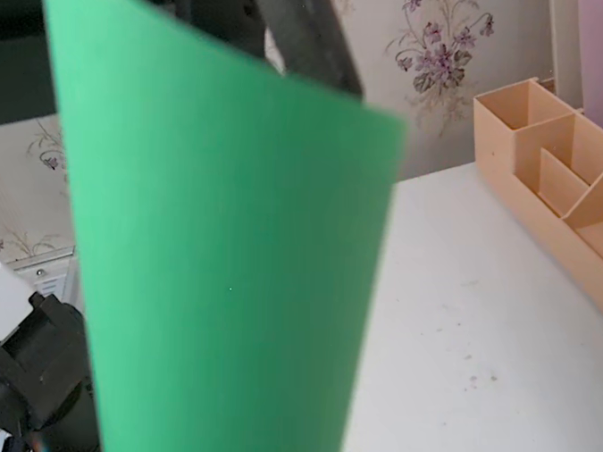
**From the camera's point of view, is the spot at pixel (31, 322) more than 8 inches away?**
yes

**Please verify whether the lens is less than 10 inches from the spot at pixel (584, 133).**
no

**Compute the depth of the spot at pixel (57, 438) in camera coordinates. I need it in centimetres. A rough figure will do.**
approximately 46 centimetres

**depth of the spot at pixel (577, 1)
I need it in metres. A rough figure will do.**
approximately 0.62 metres

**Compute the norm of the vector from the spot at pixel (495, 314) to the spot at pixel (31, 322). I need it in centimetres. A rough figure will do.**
approximately 40 centimetres

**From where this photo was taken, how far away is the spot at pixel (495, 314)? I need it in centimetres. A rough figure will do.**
approximately 58 centimetres

